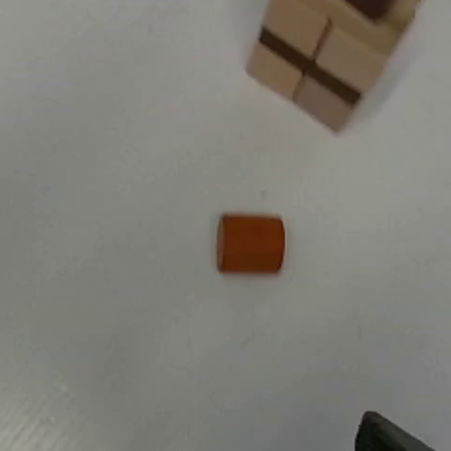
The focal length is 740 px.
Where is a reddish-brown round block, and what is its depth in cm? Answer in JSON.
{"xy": [251, 240], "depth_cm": 35.8}
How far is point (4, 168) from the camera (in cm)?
37.9
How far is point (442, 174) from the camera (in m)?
0.401
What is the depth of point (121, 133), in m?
0.388
